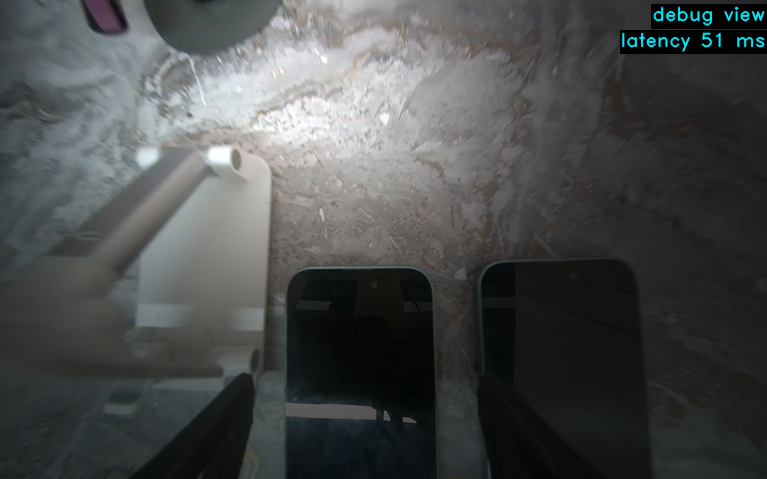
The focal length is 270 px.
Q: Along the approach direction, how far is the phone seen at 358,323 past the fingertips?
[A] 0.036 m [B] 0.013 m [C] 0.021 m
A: A
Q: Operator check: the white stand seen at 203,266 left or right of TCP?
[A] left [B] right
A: A
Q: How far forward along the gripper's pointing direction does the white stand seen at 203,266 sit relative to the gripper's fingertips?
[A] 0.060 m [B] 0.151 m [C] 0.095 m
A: A
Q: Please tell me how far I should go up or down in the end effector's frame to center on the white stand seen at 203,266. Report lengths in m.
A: up: 0.010 m
